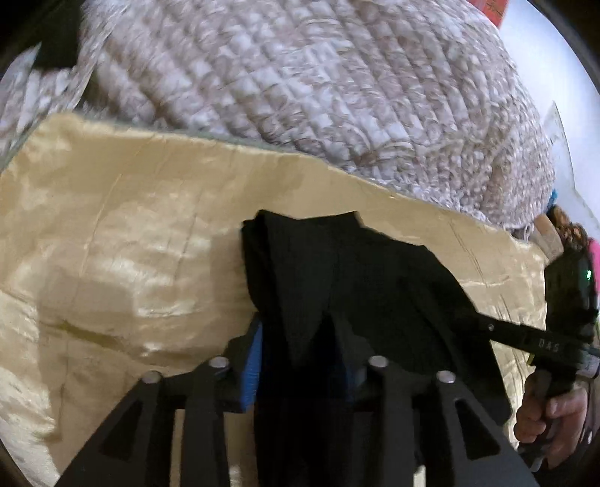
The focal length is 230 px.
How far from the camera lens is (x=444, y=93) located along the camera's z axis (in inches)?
9.55

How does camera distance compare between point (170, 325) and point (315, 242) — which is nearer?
point (170, 325)

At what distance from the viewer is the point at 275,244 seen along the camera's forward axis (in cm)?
14.6

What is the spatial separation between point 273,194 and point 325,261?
0.344 ft

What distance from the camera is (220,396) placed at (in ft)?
0.210

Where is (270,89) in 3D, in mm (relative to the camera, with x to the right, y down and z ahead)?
(-33, -218, 241)

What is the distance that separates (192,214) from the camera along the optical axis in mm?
177

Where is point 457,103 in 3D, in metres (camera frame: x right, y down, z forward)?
(0.269, -0.257, 0.247)

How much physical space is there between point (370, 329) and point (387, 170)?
319 millimetres

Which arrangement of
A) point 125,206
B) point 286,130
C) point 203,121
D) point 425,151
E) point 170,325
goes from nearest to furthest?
point 170,325, point 125,206, point 203,121, point 286,130, point 425,151

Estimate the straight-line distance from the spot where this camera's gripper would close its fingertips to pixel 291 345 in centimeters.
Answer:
2.1

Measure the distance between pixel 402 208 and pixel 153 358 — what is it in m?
0.333

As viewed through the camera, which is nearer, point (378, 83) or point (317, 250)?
point (317, 250)

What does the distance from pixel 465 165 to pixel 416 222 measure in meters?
0.257

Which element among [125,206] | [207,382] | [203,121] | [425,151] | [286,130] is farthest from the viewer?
[425,151]

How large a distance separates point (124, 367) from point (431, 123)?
18.32 inches

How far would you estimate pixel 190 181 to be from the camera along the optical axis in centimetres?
19.5

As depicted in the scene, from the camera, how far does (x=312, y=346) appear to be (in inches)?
4.55

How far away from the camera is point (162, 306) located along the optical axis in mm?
127

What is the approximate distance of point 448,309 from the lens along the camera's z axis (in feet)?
0.485

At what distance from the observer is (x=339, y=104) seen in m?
0.271

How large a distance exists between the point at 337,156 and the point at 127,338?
0.336 m

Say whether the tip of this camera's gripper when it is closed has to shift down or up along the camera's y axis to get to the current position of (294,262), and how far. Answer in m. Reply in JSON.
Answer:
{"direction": "up", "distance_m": 0.032}

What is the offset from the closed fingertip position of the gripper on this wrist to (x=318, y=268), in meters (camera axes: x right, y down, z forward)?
(0.015, -0.028, 0.019)

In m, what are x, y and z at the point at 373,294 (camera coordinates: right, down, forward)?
(0.054, 0.026, 0.155)

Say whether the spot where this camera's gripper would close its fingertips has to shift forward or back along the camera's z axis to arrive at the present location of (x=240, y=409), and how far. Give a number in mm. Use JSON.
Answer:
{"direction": "back", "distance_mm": 67}
